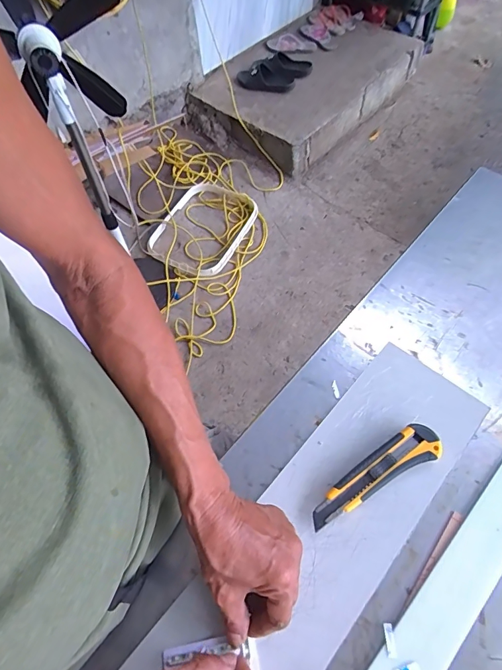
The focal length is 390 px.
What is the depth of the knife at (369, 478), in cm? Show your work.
Opposite edges: (312, 514), (439, 437)
Real span parallel to the image plane ≈ 15.9 cm
Span in the image = sqrt((439 - 312)^2 + (514 - 437)^2) = 149 px
Depth = focal length * real span / span in the image = 390 * 15.9 / 149 = 41.6 cm
